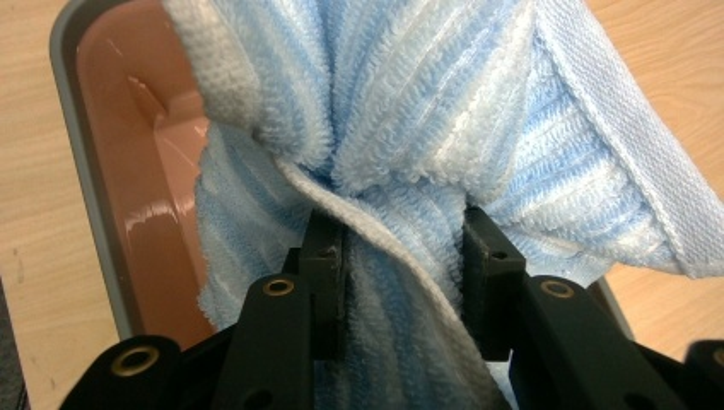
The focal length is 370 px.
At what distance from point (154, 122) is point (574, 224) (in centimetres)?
24.7

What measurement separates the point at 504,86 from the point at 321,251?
5.7 cm

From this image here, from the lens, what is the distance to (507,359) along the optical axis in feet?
0.258

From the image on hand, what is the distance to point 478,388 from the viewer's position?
7.0 centimetres

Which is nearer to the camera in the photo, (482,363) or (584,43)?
(482,363)

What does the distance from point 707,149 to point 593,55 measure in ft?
1.042

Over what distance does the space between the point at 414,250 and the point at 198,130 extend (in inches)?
8.31

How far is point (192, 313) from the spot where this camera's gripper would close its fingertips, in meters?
0.145

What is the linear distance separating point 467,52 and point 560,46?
0.030 m

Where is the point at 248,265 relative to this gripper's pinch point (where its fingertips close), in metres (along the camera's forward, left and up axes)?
(0.006, 0.046, -0.013)

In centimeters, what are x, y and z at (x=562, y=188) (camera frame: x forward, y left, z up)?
(9.7, -5.3, 0.4)

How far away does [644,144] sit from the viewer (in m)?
0.094

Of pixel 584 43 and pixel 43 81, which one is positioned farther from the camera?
pixel 43 81

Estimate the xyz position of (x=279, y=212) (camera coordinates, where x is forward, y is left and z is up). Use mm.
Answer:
(107, 23, -2)

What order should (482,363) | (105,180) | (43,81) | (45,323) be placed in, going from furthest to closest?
1. (43,81)
2. (45,323)
3. (105,180)
4. (482,363)

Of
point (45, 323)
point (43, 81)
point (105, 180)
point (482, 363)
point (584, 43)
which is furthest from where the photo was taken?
point (43, 81)

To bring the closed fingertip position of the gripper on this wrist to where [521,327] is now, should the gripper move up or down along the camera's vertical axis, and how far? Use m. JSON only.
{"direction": "down", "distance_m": 0.017}

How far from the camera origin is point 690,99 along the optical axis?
1.050 ft

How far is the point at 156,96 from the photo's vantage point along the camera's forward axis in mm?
232

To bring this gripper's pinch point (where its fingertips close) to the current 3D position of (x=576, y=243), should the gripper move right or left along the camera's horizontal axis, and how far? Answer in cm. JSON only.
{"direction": "right", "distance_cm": 5.0}

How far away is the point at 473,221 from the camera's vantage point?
3.53 inches

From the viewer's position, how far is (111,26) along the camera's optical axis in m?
0.179

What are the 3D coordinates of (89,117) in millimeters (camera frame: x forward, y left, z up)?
(163, 120, 39)

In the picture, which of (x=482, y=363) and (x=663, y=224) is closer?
(x=482, y=363)

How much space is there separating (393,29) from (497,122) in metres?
0.032

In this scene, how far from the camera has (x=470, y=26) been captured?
81mm

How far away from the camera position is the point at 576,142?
0.315 ft
